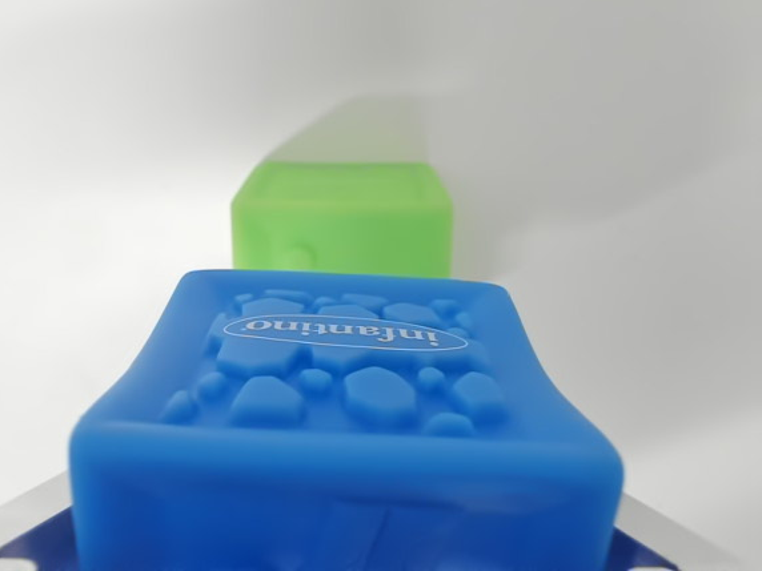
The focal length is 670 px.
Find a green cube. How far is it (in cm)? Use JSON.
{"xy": [323, 217], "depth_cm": 16.2}
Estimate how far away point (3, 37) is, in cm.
20.0
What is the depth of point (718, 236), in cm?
21.5
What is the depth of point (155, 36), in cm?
20.0
